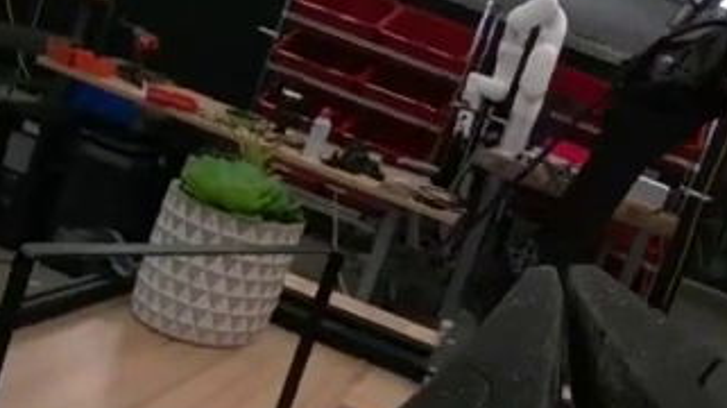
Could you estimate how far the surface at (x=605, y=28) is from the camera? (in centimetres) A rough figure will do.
Maybe 447 centimetres.
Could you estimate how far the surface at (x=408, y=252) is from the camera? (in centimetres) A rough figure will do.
Maybe 323 centimetres.
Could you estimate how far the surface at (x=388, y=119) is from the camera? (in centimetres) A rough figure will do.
Maybe 358 centimetres.
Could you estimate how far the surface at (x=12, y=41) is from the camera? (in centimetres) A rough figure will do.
Maybe 390 centimetres.
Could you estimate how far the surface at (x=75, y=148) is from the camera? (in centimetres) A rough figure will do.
Maybe 314 centimetres.
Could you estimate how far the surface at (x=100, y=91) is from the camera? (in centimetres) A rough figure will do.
Maybe 326 centimetres.
